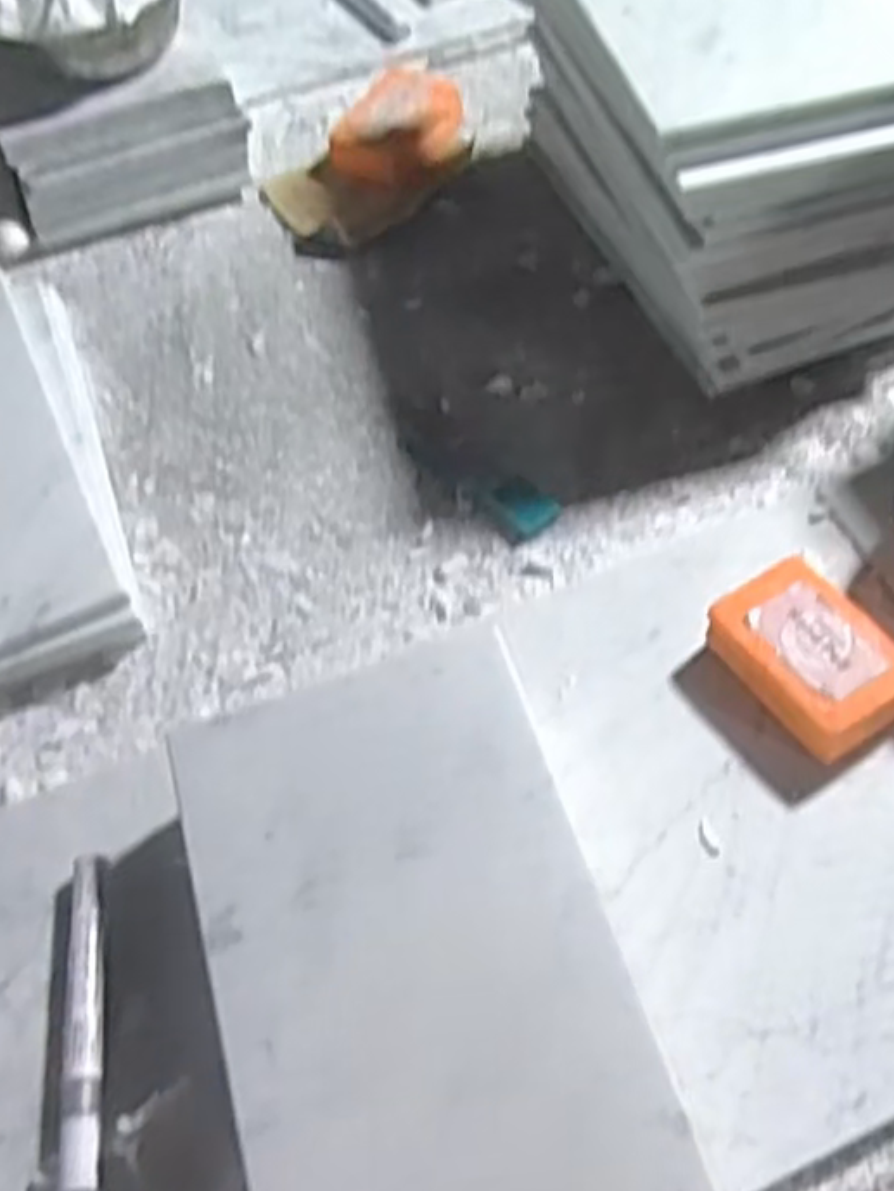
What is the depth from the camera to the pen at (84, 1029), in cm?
48.9
